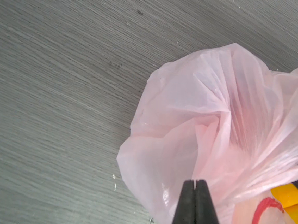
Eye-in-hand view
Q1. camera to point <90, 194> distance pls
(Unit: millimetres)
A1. About 229mm.

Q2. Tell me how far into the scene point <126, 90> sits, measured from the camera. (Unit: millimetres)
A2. About 239mm.

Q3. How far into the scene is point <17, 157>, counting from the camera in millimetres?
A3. About 229mm.

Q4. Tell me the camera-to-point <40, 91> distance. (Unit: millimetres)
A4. About 234mm.

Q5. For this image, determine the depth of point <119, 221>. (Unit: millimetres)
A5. About 228mm.

